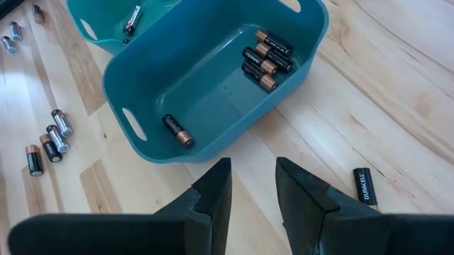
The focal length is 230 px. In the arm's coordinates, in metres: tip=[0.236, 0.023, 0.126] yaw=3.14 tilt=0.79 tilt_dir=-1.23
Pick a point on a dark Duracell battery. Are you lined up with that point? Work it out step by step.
Dark Duracell battery: pixel (180, 133)
Where the gripper would land if lowered vertically: (284, 196)
Offset right in the image: about -0.108 m
Offset up in the image: about 0.071 m
Image right, in the arm's axes = (cos(yaw), sin(yaw)) = (cos(3.14), sin(3.14)) = (-1.000, 0.002)
Image up, in the arm's axes = (-sin(yaw), cos(yaw)) = (-0.002, -1.000)
Move = offset right * image right + offset up * image up = -0.108 * (-1.000, 0.002) + 0.071 * (-0.002, -1.000) = (0.108, -0.071) m
New position = tip + move = (0.236, 0.023) + (0.108, -0.071) = (0.344, -0.048) m
Distance to move = sqrt(0.108^2 + (-0.071)^2) = 0.129 m
Lined up (within 0.02 m)? 0.129 >= 0.02, so no
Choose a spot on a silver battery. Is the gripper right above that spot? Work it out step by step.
Silver battery: pixel (60, 119)
Where the gripper would land if lowered vertically: (284, 196)
Offset right in the image: about -0.310 m
Offset up in the image: about 0.116 m
Image right, in the arm's axes = (cos(yaw), sin(yaw)) = (cos(3.14), sin(3.14)) = (-1.000, 0.002)
Image up, in the arm's axes = (-sin(yaw), cos(yaw)) = (-0.002, -1.000)
Move = offset right * image right + offset up * image up = -0.310 * (-1.000, 0.002) + 0.116 * (-0.002, -1.000) = (0.310, -0.117) m
New position = tip + move = (0.236, 0.023) + (0.310, -0.117) = (0.546, -0.094) m
Distance to move = sqrt(0.310^2 + (-0.117)^2) = 0.331 m
Lined up (within 0.02 m)? 0.331 >= 0.02, so no
